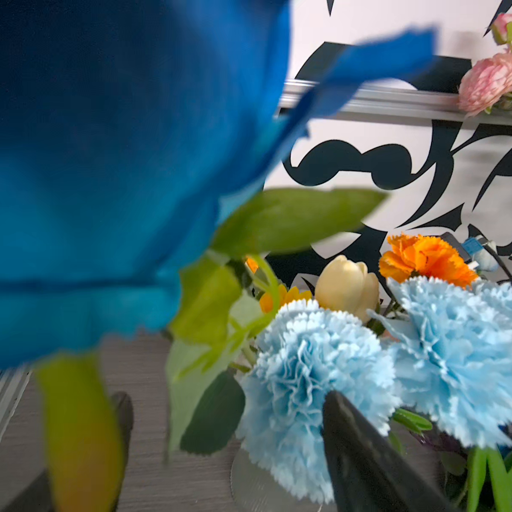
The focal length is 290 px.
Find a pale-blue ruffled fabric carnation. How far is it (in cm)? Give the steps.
Position in the image: (320, 354)
Endpoints: (258, 464), (367, 329)
Span in the image = √((367 − 258)² + (464 − 329)²) = 174 px
Physical span ≈ 6.9 cm
Depth = focal length × physical span / span in the image = 290 × 6.9 / 174 = 11.5 cm
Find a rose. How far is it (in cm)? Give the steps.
Position in the image: (502, 73)
Endpoints: (481, 60), (502, 94)
Span in the image = √((502 − 481)² + (94 − 60)²) = 40 px
Physical span ≈ 5.1 cm
Depth = focal length × physical span / span in the image = 290 × 5.1 / 40 = 37.0 cm
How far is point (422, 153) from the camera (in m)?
0.494
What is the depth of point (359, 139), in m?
0.470
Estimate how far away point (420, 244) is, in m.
0.225
